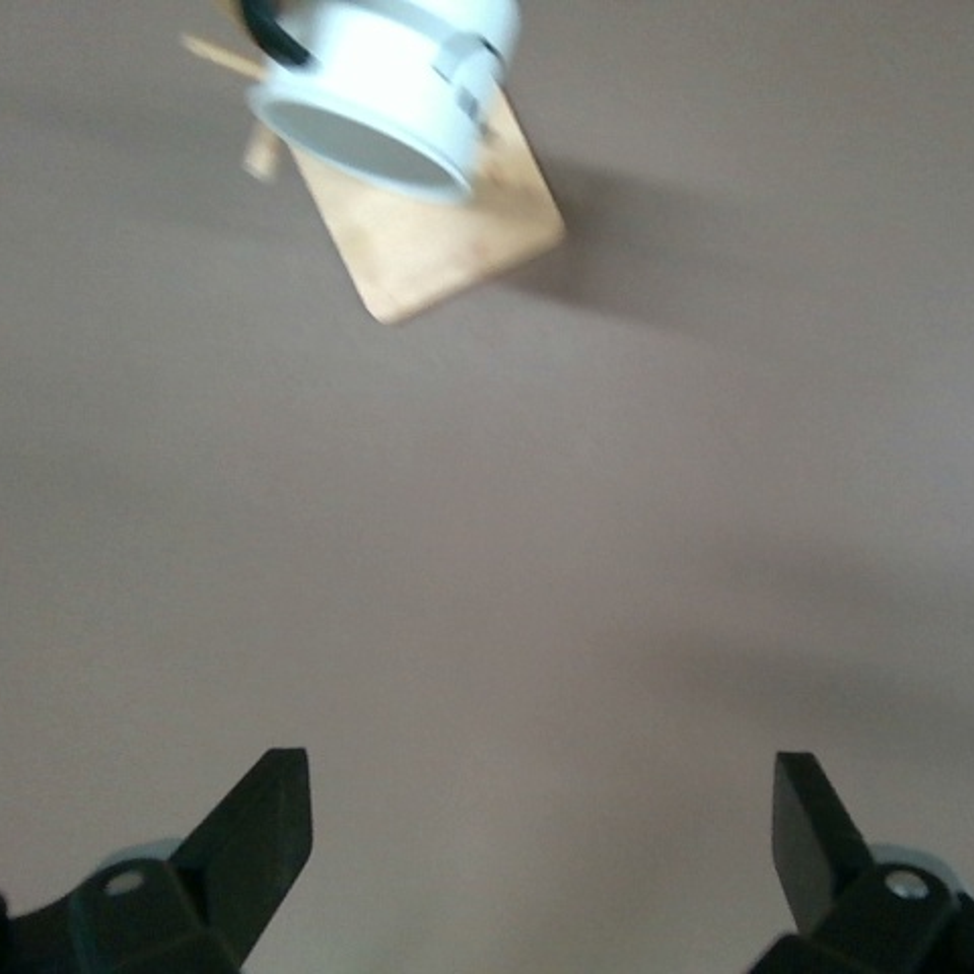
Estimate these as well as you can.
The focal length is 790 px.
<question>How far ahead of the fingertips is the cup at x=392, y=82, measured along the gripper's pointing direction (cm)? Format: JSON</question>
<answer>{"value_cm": 15.8}</answer>
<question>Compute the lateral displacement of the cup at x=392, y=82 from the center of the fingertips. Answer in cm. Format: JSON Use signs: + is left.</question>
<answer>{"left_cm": 6.7}</answer>
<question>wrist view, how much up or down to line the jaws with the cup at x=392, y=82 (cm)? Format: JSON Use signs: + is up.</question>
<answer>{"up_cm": 21.0}</answer>
